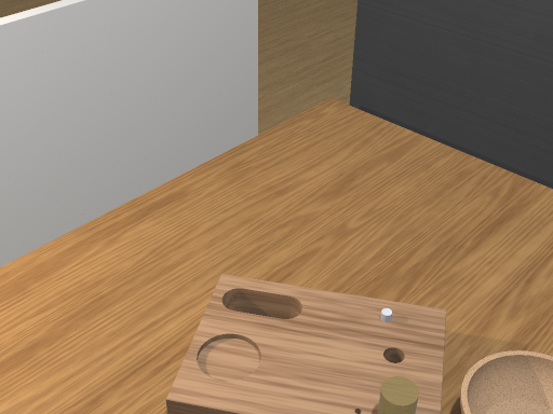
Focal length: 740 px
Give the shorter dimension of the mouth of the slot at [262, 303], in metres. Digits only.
0.03

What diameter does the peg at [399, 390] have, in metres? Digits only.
0.03

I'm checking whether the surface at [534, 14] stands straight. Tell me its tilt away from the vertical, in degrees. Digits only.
0

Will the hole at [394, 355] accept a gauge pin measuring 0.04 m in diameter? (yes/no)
no

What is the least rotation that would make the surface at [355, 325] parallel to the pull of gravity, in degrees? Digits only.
90

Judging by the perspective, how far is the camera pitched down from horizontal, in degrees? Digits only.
35

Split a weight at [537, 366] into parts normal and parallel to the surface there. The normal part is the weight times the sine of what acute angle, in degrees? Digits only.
13

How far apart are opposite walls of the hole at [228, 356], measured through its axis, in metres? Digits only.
0.05

